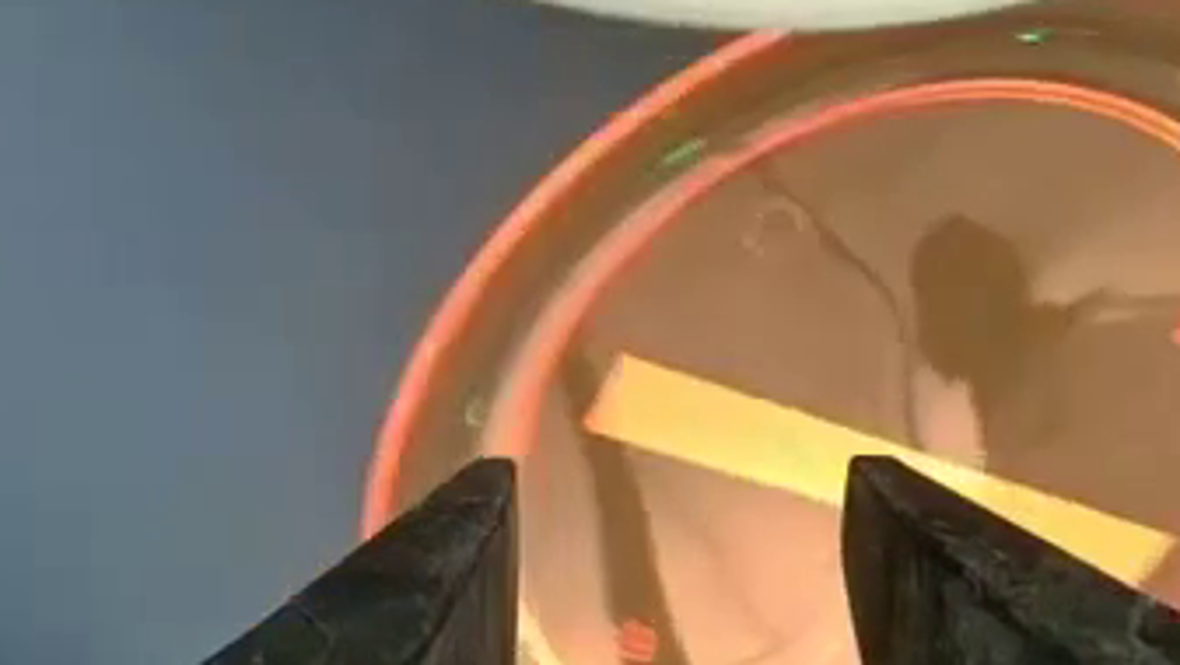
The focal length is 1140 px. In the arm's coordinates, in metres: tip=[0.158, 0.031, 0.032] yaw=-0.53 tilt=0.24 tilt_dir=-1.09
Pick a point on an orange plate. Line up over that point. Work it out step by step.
Orange plate: pixel (982, 372)
Going straight down, the gripper lands at: (619, 317)
Offset right in the picture ≈ 0.052 m
Offset up in the picture ≈ -0.014 m
Picture right, in the arm's axes = (cos(yaw), sin(yaw)) = (cos(-0.53), sin(-0.53)) = (0.863, -0.506)
Picture up, in the arm's axes = (-sin(yaw), cos(yaw)) = (0.506, 0.863)
Move = offset right × picture right + offset up × picture up = 0.052 × (0.863, -0.506) + (-0.014) × (0.506, 0.863) = (0.038, -0.038) m
Target = tip + move = (0.158, 0.031) + (0.038, -0.038) = (0.196, -0.007) m
Length of the move = √(0.038² + (-0.038)²) = 0.054 m
Lined up before moving (within 0.02 m)? 0.054 ≥ 0.02, so no
